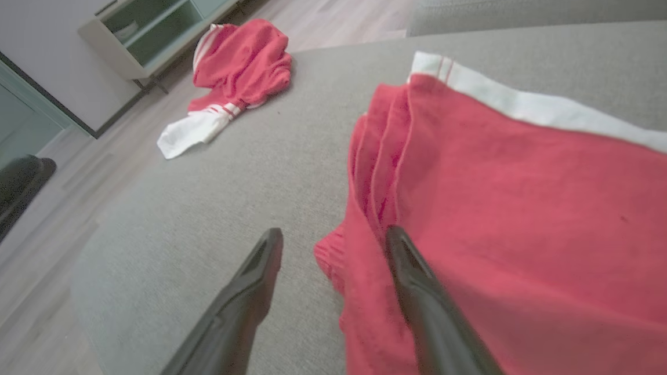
Query: Assess if the spot at <75, 140> is at a larger distance from the camera than the spot at <445, 305>.
Result: Yes.
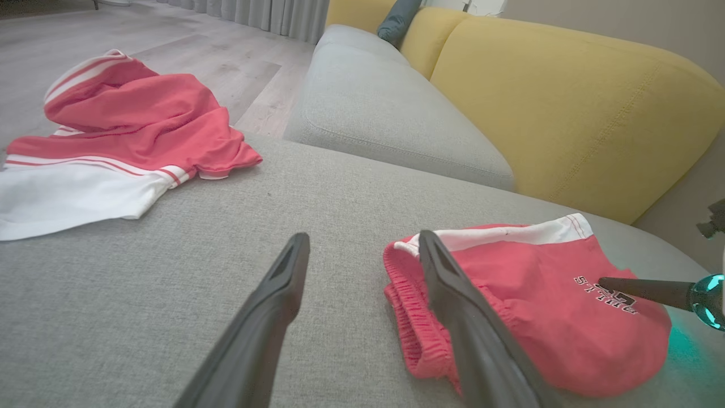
Query: Assess if the spot at <257, 178> is at a larger distance from the camera than the spot at <272, 15>.
Result: No.
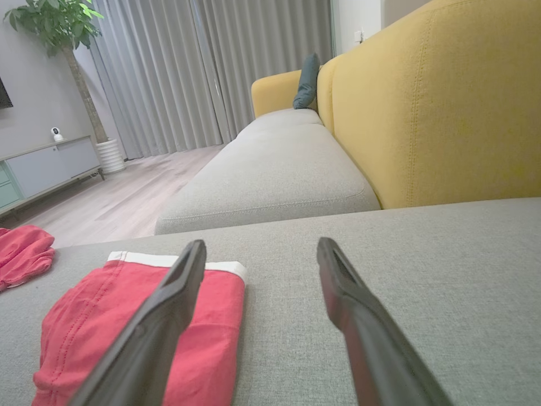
Query: Assess if the spot at <106, 230> is at a larger distance from the camera than the spot at <262, 324>.
Result: Yes.
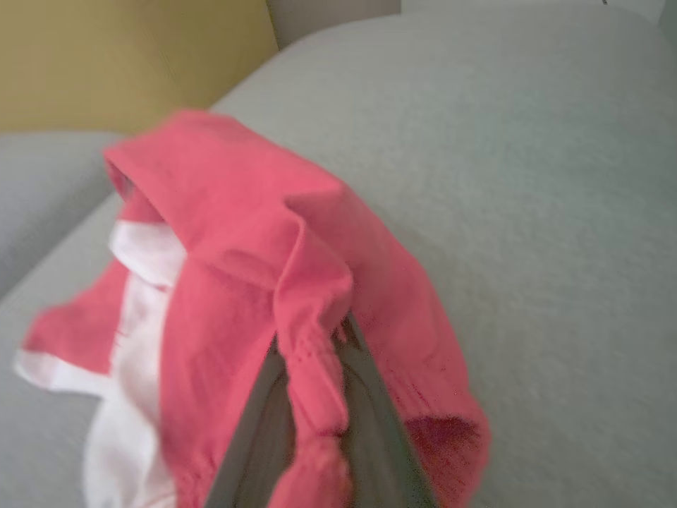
Query: Assess if the spot at <547, 141> is at a larger distance from the camera than the spot at <422, 204>.
Result: Yes.
